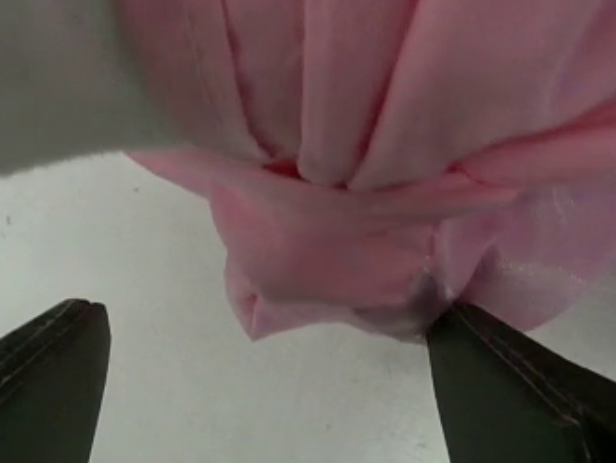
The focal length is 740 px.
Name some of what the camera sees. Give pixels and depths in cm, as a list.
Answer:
- bunched pink hem [329, 256]: 12.2 cm

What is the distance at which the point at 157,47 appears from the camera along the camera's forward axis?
0.090 meters

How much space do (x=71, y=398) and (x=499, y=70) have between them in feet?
0.290

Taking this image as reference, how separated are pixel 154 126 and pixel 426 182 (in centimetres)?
3.9

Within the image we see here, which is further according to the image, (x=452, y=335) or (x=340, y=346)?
(x=340, y=346)

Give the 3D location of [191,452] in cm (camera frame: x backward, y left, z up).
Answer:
(-37.2, 5.9, -11.2)

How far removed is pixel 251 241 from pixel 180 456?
0.924 ft

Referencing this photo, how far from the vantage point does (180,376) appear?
381 mm

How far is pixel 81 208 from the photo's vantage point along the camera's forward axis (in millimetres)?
433

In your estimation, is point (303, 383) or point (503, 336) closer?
point (503, 336)

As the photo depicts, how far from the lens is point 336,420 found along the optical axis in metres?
0.332

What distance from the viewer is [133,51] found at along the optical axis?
0.090 metres

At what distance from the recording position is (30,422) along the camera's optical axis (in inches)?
4.07

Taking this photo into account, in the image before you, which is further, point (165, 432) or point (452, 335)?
point (165, 432)

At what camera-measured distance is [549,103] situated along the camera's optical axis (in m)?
0.097

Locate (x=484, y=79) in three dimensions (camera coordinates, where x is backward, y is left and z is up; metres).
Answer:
(-0.093, -0.022, 0.019)

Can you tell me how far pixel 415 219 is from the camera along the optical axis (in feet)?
0.370
